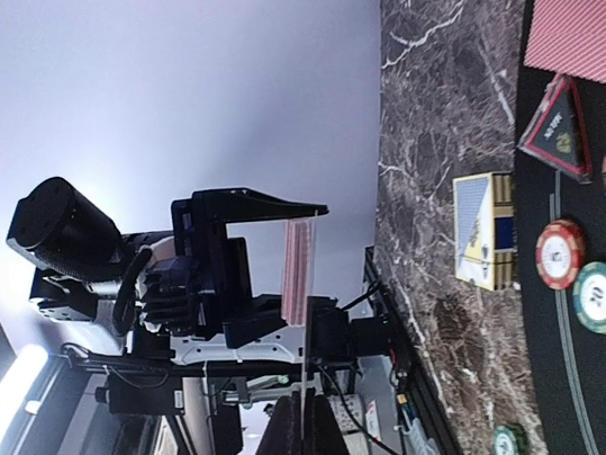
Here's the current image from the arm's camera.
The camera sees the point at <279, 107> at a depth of 63.3 cm.
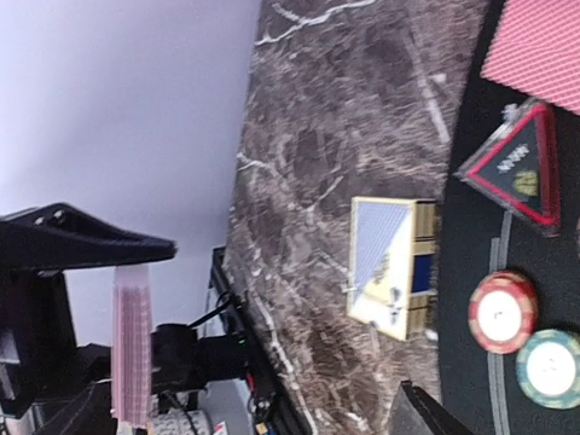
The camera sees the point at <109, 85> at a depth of 51.2 cm.
